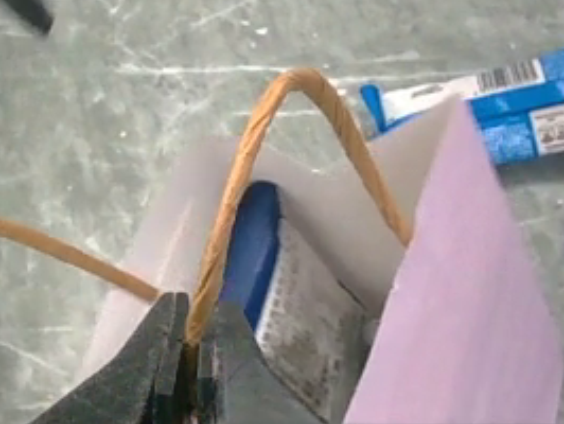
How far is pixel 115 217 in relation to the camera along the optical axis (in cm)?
47.1

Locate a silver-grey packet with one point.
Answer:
[316, 327]

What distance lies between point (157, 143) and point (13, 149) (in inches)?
3.83

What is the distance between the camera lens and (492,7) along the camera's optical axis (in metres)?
0.46

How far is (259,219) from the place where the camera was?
245 mm

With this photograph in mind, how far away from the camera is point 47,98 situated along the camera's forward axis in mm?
519

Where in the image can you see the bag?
(473,295)

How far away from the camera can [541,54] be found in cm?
44.3

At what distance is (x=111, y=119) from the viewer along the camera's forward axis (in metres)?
0.50

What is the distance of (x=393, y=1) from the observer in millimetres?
480

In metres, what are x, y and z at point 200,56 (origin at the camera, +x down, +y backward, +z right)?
(-0.094, -0.500, -0.050)

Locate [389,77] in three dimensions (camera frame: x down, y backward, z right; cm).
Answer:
(-7.4, -46.1, 5.8)

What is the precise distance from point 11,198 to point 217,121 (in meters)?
0.13

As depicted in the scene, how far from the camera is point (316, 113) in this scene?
1.526 feet
